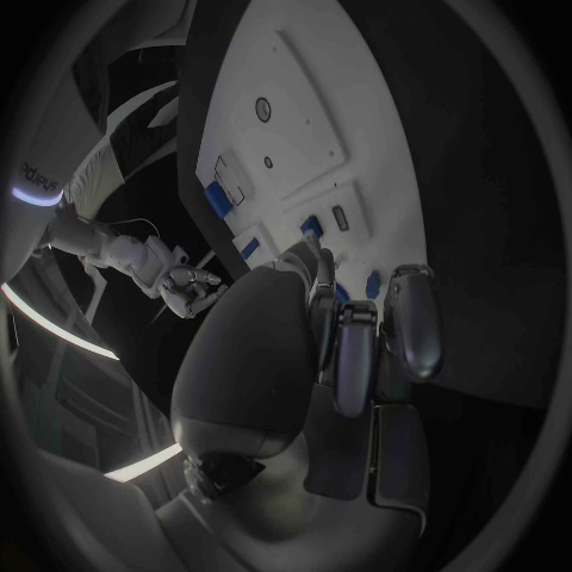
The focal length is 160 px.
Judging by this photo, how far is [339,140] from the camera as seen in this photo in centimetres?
10.9

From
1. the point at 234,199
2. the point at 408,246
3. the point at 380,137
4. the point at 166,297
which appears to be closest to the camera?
the point at 380,137

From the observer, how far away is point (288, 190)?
0.177 m

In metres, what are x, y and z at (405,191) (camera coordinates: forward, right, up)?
(0.102, 0.095, 0.064)

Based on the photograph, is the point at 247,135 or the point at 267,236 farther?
the point at 267,236

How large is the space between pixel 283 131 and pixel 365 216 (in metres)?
0.104

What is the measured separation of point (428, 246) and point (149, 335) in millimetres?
1637

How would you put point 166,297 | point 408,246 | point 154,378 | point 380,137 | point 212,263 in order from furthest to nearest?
point 212,263
point 154,378
point 166,297
point 408,246
point 380,137

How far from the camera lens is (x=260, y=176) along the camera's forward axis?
0.203 meters

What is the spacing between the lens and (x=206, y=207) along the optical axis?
0.406 m

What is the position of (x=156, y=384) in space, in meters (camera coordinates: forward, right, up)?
(1.039, -1.136, -0.656)

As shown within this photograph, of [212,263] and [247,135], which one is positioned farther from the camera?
[212,263]

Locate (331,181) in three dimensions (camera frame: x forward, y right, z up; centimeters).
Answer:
(14.3, 4.3, 8.5)

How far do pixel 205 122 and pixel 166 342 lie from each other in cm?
139.1

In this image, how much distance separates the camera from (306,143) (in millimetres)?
125

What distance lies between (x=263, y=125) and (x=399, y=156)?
0.440 feet

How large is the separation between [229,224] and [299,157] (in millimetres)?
268

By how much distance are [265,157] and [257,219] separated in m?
0.113

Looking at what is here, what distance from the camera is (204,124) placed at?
19.9 centimetres

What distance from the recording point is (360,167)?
0.117 meters

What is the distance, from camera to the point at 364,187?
12.6 centimetres

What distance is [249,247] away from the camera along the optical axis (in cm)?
28.7

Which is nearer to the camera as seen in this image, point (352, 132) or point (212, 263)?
point (352, 132)
